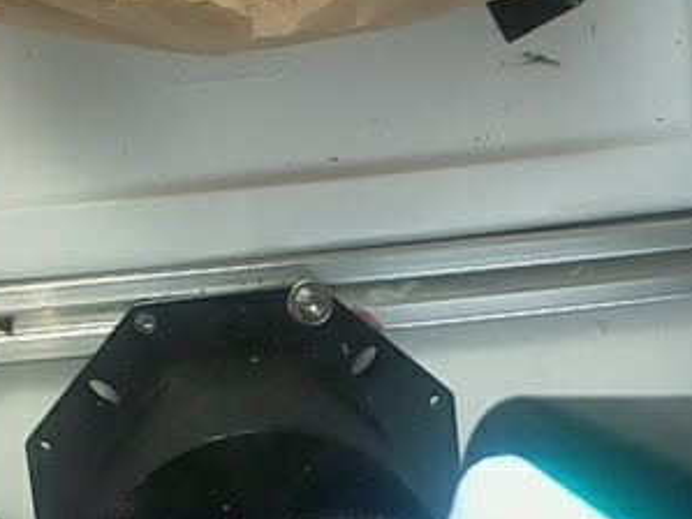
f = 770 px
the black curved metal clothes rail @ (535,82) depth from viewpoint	Black curved metal clothes rail not visible
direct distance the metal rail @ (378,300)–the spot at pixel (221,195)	7 cm
